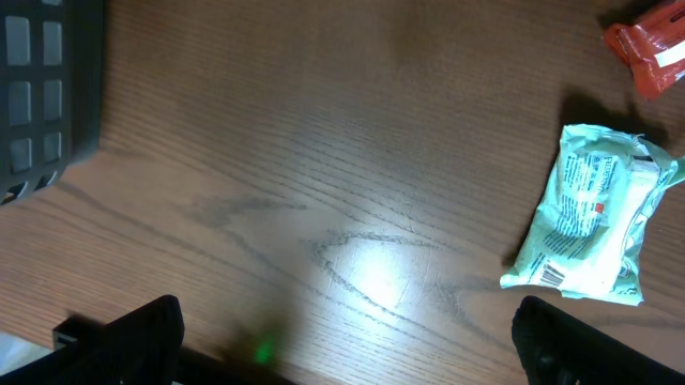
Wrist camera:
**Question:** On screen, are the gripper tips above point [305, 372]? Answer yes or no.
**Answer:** Yes.

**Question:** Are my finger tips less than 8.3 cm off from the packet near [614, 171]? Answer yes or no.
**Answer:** No.

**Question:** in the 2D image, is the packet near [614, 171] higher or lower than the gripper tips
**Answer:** Higher.

